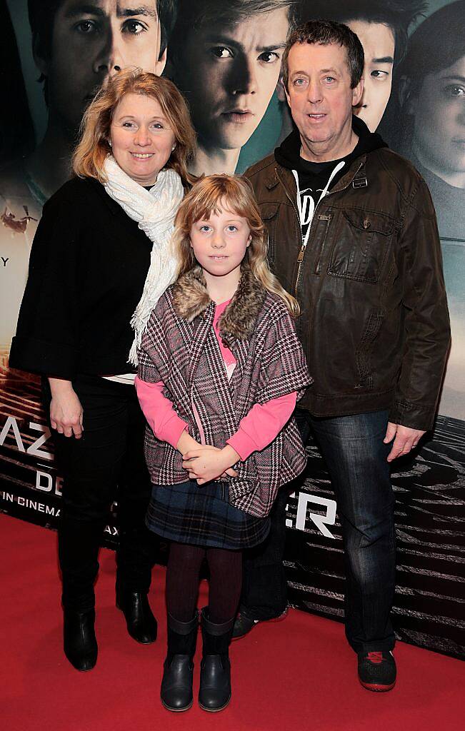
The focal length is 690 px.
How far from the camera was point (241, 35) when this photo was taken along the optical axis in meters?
2.50

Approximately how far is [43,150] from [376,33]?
1.48 m

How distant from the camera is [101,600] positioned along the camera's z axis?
262 cm

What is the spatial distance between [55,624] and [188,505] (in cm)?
90

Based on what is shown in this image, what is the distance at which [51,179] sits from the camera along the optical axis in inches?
118

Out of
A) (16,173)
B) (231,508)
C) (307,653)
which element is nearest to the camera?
(231,508)

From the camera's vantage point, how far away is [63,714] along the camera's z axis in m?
2.00

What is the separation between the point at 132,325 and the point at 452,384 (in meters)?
1.09

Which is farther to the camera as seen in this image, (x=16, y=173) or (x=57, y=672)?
(x=16, y=173)

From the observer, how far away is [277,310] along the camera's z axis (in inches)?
73.9

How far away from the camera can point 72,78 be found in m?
2.84

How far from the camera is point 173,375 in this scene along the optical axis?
1.88 m

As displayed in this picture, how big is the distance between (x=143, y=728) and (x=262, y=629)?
0.66 m

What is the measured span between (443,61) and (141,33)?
1.21 metres

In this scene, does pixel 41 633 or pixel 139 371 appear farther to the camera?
pixel 41 633

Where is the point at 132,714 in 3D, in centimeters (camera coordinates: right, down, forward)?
(-29, 102, 202)

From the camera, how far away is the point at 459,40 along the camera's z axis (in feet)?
6.98

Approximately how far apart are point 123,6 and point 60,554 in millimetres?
2099

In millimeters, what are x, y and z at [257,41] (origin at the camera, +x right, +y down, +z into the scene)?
(90, -1168, 2477)

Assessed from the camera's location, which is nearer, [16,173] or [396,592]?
[396,592]

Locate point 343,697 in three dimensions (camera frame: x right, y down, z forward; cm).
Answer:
(35, 104, 215)

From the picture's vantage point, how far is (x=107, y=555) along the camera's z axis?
3.00m

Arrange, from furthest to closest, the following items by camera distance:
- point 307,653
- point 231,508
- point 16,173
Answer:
1. point 16,173
2. point 307,653
3. point 231,508
